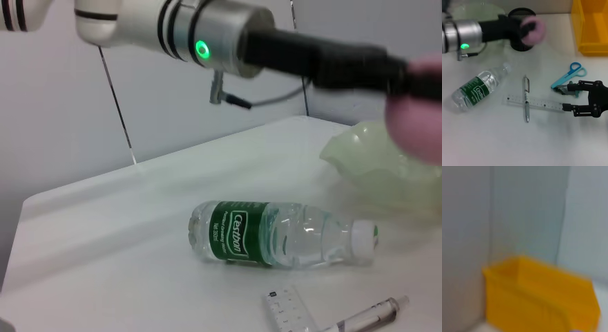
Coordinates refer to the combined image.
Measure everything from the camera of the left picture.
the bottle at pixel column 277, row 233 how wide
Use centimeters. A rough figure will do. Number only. 6
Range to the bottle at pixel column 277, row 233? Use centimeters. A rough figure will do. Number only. 38
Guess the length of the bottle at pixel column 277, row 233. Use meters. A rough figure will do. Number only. 0.18
